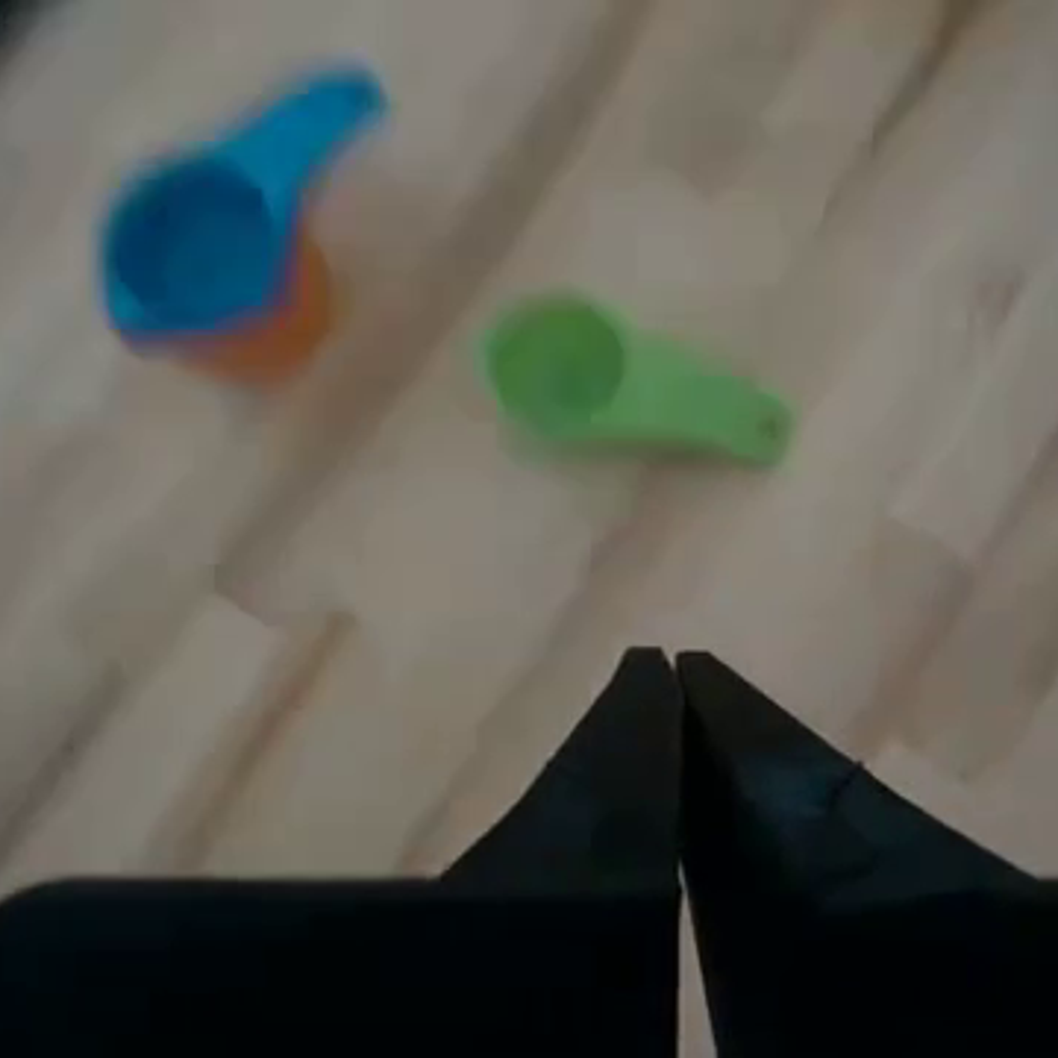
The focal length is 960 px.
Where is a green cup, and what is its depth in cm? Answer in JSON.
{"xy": [601, 383], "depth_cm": 39.4}
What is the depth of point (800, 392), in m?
0.413
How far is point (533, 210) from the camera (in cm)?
43.3
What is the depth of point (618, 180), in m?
0.434
